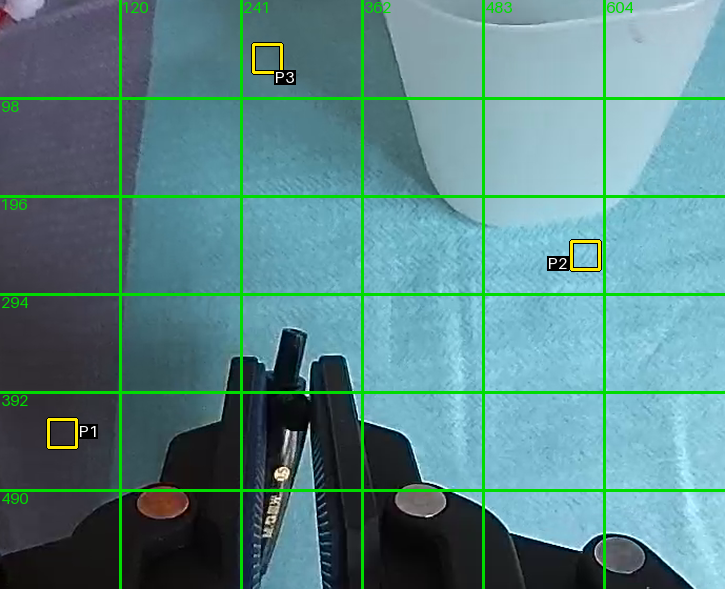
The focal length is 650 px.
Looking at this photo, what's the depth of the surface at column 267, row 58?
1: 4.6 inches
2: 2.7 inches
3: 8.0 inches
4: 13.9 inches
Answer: 3
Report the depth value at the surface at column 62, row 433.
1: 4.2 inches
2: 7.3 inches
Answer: 2
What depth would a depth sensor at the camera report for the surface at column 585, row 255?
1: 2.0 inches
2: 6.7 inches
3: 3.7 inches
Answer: 2
